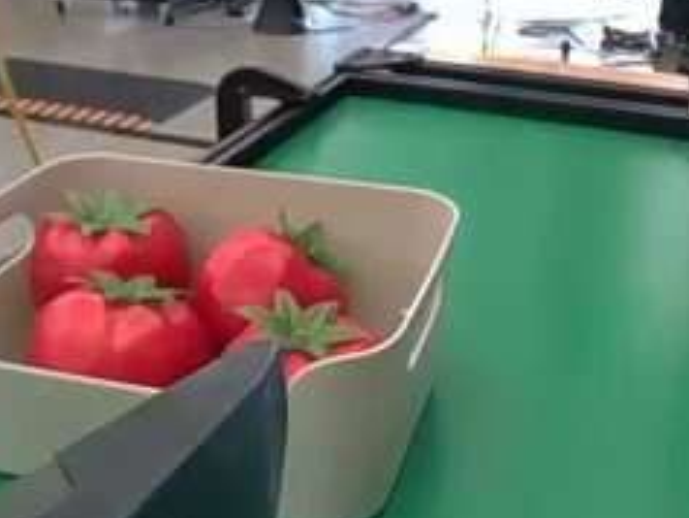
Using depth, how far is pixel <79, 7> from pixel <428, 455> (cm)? about 460.3 centimeters
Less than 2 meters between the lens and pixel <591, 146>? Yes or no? yes
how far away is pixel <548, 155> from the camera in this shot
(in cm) about 67.1 centimeters
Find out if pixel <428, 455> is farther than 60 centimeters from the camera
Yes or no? no
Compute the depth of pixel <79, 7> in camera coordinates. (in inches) about 181.6 inches
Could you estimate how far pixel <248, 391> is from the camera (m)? about 0.092 meters
